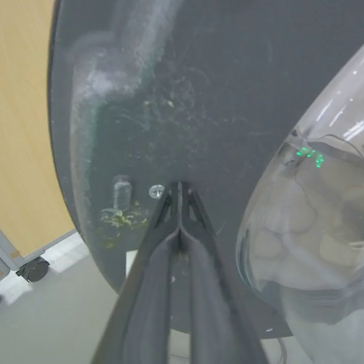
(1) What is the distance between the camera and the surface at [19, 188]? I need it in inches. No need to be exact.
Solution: 20 inches
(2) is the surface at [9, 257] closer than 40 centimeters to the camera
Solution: no
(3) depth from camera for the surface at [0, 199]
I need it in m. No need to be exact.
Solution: 0.49 meters
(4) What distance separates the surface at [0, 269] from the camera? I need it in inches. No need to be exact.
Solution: 23 inches
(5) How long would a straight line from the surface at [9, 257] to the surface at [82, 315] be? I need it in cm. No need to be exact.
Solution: 22 centimeters
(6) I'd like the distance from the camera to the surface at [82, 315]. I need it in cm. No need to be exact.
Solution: 58 centimeters
